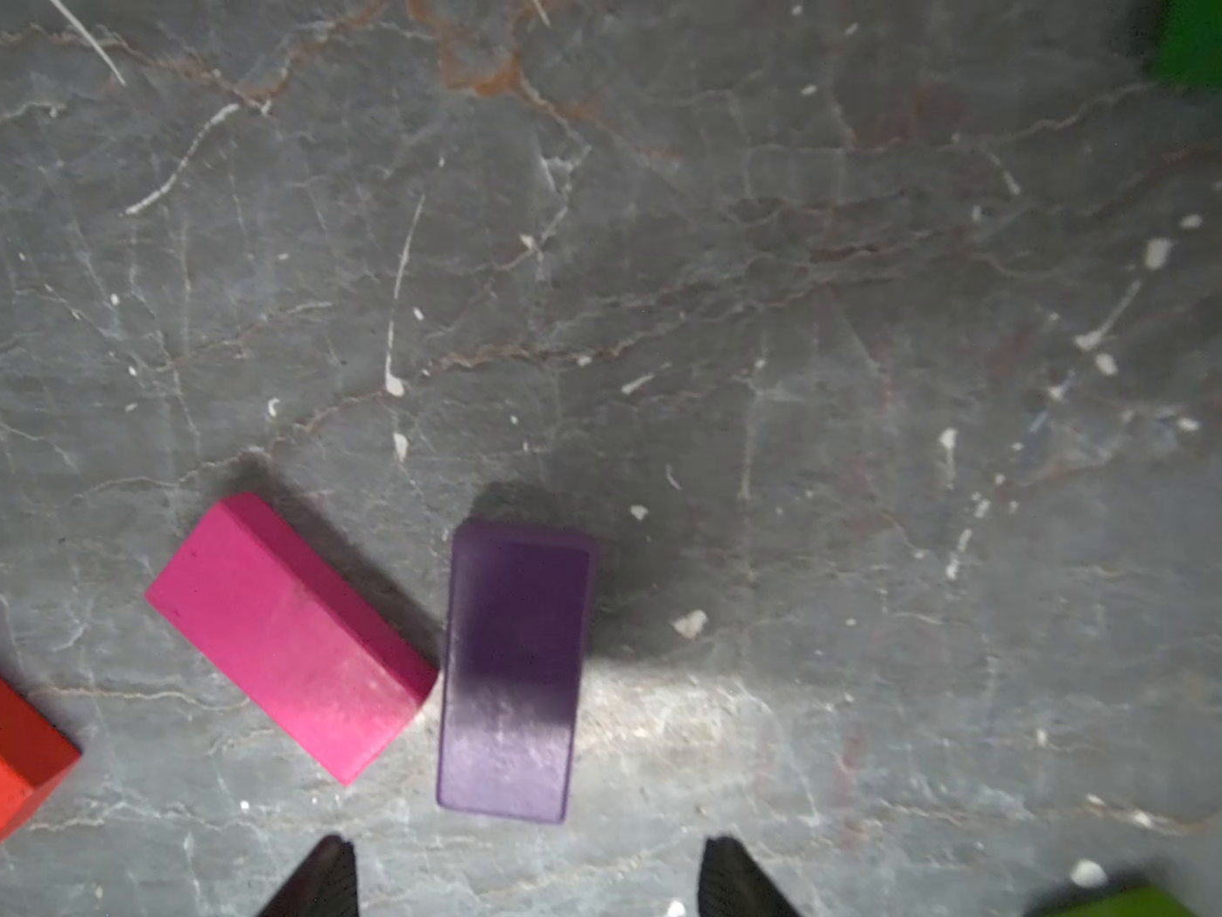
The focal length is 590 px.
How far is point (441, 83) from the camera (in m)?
0.119
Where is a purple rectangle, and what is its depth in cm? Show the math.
Location: (516, 667)
Edges: (497, 816), (526, 524)
Apparent size = sqrt((526 - 497)^2 + (816 - 524)^2) = 293 px
Real size ≈ 6.3 cm
Depth = focal length * real size / apparent size = 590 * 6.3 / 293 = 12.7 cm
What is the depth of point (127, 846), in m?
0.159
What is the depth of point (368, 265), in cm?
12.7
